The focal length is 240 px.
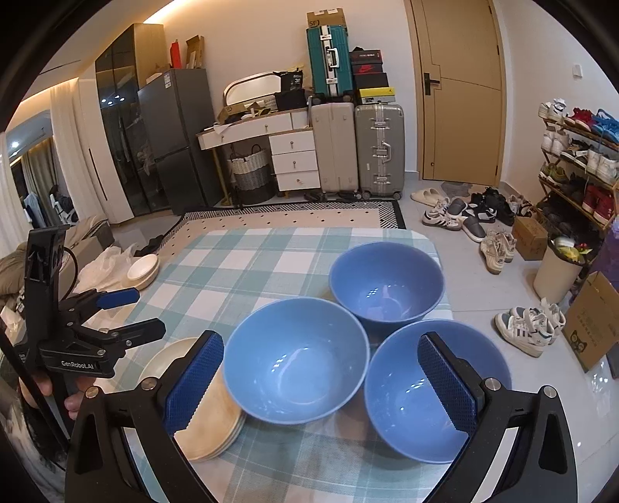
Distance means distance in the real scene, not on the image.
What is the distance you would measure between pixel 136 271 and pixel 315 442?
0.86 metres

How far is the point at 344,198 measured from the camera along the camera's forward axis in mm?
1987

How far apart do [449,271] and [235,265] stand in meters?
1.11

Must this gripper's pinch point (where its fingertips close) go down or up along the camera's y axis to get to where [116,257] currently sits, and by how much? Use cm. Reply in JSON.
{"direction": "up", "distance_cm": 8.6}

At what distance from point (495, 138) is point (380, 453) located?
2856 millimetres

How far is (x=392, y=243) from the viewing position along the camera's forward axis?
0.43 meters

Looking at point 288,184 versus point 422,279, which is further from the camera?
point 288,184

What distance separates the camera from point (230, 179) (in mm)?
2319

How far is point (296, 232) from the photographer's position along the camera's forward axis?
26.92 inches

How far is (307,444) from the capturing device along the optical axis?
0.26 meters

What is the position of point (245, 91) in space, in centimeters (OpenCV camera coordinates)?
(-74.3, -175.5, 179.6)

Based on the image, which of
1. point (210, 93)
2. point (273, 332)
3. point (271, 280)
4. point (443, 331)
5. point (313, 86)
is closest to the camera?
point (443, 331)

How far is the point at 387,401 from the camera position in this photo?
0.26m

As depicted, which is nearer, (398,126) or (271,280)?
(271,280)

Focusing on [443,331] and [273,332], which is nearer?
[443,331]

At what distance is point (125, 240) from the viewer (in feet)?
7.16

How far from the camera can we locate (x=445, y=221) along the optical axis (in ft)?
4.88

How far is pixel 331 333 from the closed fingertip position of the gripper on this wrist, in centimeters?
21.7

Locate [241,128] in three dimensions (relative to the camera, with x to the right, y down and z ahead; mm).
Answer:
(-680, -1206, 1722)

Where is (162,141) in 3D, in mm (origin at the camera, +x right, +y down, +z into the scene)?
(-1599, -1289, 1762)

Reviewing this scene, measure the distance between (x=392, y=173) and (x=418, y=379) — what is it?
1825 millimetres

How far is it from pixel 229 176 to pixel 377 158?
5.104 feet

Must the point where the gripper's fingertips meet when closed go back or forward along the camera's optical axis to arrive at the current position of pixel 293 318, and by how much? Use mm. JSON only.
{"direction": "forward", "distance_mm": 222}

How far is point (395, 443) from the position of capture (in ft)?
0.61

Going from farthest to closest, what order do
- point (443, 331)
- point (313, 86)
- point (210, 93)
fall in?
point (210, 93) > point (313, 86) > point (443, 331)

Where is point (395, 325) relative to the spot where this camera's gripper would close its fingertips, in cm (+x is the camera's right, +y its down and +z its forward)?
(9.9, 3.9, 16.9)

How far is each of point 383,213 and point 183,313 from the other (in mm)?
1588
